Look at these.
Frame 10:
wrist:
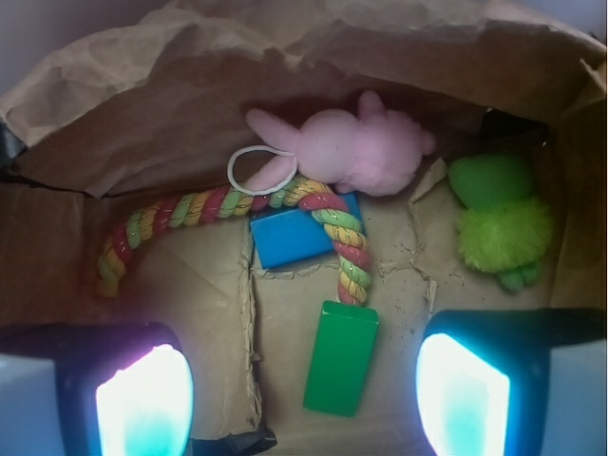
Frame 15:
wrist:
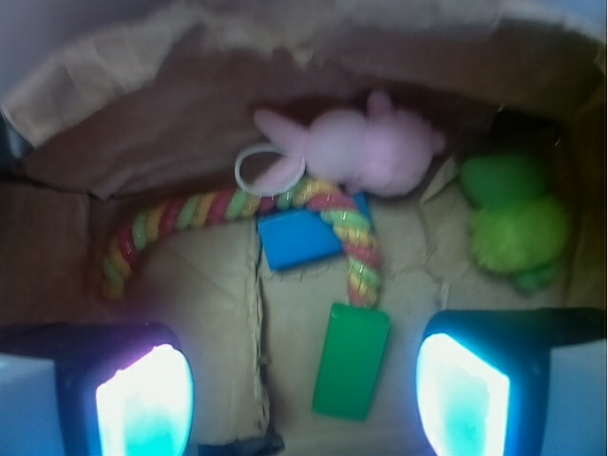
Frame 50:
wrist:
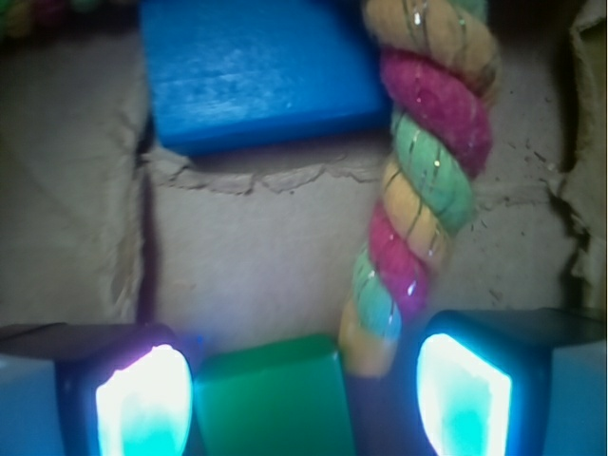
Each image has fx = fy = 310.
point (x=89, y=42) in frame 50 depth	6.6 centimeters
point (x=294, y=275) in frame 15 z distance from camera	18.4 centimeters
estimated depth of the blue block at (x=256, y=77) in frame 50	5.4 centimeters
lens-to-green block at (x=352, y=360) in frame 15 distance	16.3 centimeters
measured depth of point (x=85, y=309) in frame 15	18.0 centimeters
